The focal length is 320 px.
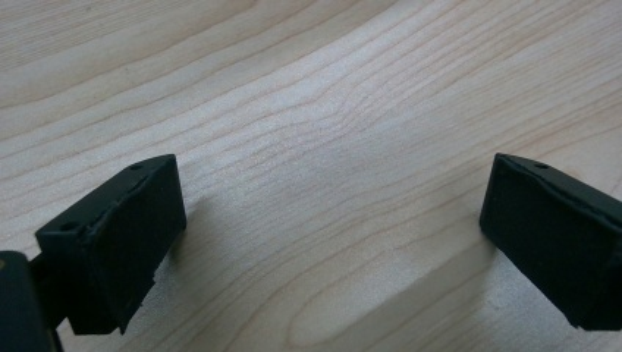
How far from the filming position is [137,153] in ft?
0.347

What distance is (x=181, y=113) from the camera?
0.367ft

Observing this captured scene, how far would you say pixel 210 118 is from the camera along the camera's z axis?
11.2cm

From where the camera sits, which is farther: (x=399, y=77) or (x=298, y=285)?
(x=399, y=77)

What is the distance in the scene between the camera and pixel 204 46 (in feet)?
0.406

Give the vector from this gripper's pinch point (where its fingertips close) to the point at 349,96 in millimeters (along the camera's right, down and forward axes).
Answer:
(4, -36, 4)

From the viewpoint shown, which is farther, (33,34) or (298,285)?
(33,34)

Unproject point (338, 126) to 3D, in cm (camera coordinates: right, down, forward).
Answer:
(1.0, -1.7, 11.1)

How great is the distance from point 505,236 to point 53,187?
134 mm

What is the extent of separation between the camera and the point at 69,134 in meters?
0.108

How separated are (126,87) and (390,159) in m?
0.099

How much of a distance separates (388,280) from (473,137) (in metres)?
0.059

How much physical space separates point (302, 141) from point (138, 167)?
51 mm

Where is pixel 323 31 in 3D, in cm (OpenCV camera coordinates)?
(0.6, -5.8, 12.8)

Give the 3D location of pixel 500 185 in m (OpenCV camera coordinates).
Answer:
(0.049, 0.003, 0.080)

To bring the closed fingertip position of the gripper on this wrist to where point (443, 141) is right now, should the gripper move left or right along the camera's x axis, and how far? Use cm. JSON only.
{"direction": "right", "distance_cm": 3.6}

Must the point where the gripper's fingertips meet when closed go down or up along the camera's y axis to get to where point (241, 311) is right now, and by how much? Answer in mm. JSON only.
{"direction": "down", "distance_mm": 31}

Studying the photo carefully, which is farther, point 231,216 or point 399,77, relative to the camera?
point 399,77

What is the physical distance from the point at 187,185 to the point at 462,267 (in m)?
0.088

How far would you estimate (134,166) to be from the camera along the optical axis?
0.079 meters

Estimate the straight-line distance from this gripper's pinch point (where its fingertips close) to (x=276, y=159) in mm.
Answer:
26

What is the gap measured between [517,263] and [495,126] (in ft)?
0.179

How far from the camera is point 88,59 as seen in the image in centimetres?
12.0

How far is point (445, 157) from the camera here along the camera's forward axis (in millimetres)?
107

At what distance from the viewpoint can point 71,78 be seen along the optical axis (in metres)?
0.117
